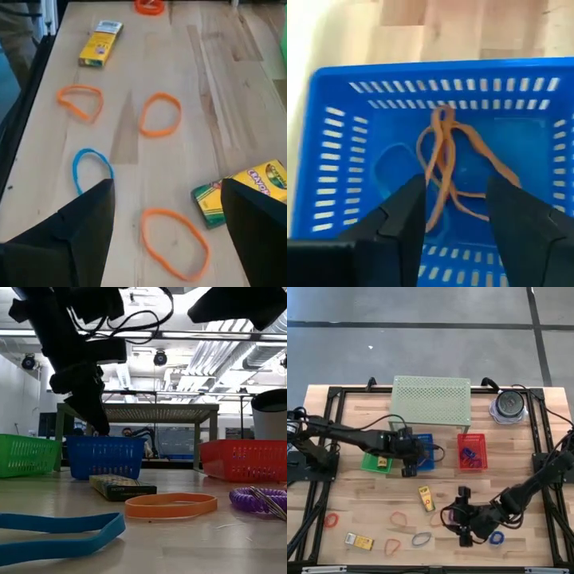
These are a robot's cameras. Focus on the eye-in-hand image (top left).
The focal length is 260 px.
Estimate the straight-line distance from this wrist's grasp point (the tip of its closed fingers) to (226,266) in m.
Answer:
0.146

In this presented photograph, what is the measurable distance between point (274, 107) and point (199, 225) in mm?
184

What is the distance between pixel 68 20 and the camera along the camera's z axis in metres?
0.445

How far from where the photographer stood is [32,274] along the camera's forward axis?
0.140 feet

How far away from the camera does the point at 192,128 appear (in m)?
0.301

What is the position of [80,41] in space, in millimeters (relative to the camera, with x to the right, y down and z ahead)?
(-98, -160, 407)

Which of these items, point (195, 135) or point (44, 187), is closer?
point (44, 187)

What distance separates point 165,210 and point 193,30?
1.021 ft

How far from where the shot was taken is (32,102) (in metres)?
0.331

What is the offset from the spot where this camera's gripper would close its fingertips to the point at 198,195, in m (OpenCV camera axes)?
(0.038, 0.030, 0.130)

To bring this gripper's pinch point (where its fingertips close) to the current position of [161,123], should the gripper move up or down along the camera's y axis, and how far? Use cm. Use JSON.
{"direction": "up", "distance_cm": 4.1}

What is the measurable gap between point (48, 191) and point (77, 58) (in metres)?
0.214

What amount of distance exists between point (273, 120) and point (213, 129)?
75 mm

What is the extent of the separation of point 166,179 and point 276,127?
148 mm

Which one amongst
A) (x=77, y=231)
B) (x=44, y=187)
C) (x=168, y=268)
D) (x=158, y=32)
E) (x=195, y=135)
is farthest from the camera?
(x=158, y=32)

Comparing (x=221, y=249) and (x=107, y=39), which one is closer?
(x=221, y=249)

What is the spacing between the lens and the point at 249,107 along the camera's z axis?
319 mm

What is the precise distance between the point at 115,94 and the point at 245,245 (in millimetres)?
278

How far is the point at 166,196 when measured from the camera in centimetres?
25.2

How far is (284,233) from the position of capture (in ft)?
0.213

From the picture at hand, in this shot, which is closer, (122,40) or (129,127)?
(129,127)

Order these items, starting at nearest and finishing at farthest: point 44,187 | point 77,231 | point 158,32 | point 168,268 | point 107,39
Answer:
point 77,231 → point 168,268 → point 44,187 → point 107,39 → point 158,32

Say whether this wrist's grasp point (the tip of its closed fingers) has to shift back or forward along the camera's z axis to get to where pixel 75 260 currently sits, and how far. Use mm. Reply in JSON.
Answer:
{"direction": "back", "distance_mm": 48}

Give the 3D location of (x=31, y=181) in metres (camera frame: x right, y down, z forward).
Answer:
(-0.114, 0.039, 0.265)

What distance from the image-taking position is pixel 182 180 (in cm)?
26.2

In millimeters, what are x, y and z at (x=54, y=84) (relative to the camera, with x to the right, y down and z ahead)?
(-120, -80, 351)

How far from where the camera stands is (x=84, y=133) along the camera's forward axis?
300 millimetres
